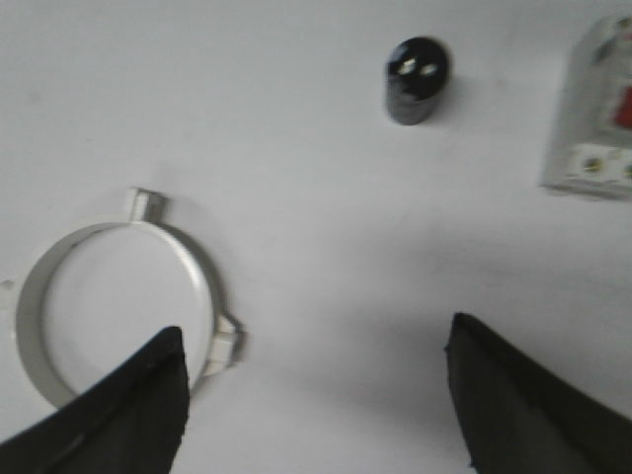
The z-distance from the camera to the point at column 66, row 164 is 296 millimetres.
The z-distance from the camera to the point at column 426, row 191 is 272 millimetres.
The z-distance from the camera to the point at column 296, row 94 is 283 millimetres.
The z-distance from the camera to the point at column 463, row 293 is 268 millimetres.
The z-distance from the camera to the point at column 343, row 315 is 273 millimetres.
